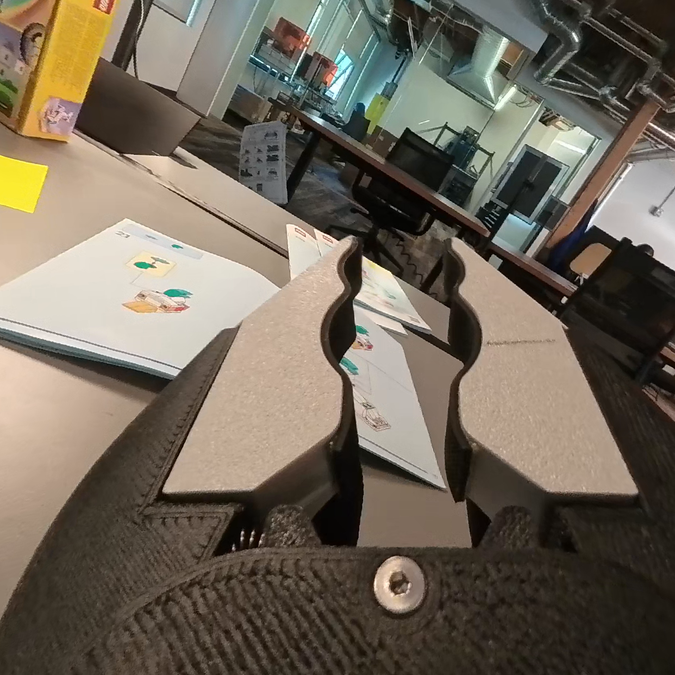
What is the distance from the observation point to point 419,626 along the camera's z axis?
51 mm

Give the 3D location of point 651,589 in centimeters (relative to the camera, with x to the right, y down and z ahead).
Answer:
(3.7, 2.8, 4.9)

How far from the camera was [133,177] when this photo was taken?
438 millimetres

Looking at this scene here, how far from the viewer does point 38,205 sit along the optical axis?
313mm

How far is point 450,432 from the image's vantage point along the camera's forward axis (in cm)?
7.6

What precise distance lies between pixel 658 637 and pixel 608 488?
0.02 meters

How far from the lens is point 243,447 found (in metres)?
0.08

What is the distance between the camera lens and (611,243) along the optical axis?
7.097 feet

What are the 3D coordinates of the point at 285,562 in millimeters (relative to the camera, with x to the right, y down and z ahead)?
(-5, 26, 58)

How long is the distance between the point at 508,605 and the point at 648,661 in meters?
0.01

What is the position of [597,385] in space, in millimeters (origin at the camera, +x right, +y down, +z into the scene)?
(49, 8, 76)

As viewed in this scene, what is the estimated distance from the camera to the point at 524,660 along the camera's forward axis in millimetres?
47

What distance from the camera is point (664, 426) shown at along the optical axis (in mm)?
68

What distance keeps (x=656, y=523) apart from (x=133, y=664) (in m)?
0.06

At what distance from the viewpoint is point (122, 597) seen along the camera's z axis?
0.204 feet
